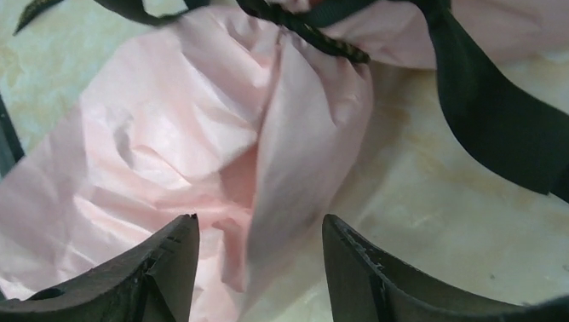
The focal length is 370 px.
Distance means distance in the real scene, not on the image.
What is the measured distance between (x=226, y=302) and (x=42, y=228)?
10.6 centimetres

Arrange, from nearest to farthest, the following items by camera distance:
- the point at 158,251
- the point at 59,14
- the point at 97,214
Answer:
1. the point at 158,251
2. the point at 97,214
3. the point at 59,14

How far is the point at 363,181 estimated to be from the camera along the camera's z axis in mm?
189

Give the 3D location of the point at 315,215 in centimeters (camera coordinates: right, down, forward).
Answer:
(1.3, 2.3, 15.3)

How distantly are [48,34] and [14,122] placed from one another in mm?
93

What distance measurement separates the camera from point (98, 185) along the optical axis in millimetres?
177

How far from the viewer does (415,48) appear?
13.9cm

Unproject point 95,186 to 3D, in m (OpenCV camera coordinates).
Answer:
(-0.094, 0.012, 0.178)

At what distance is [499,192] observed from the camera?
0.16 m

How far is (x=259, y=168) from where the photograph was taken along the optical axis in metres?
0.14

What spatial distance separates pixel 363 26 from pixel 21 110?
36.3 centimetres

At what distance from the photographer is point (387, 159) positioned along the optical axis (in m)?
0.18

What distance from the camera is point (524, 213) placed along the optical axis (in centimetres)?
15.7

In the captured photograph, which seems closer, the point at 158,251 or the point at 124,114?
the point at 158,251

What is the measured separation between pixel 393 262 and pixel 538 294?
0.313ft

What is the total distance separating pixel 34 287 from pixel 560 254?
23.9cm

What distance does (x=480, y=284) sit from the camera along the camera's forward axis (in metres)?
0.16

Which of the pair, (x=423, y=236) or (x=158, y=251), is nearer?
(x=158, y=251)

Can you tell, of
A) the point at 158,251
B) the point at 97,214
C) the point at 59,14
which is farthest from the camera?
the point at 59,14

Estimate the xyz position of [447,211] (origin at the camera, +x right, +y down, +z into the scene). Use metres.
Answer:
(0.074, 0.023, 0.170)

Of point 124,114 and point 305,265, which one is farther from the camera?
point 305,265

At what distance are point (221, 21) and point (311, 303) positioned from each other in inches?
5.61

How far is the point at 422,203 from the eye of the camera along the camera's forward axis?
0.17 m
